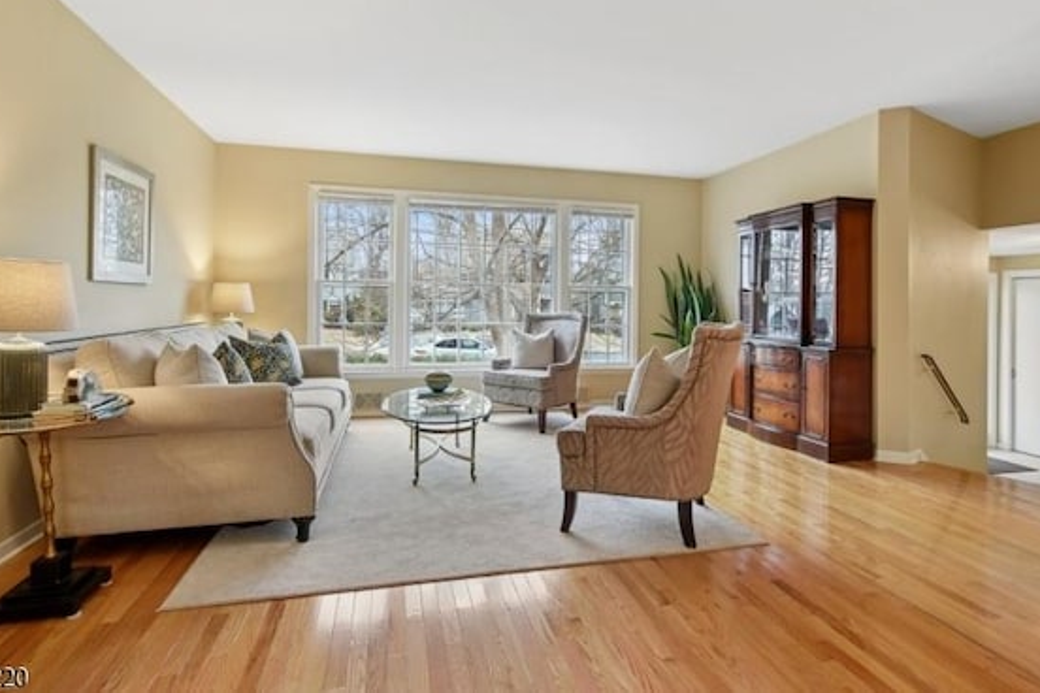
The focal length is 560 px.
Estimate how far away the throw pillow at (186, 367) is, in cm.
266.2
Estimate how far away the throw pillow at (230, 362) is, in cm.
324.0
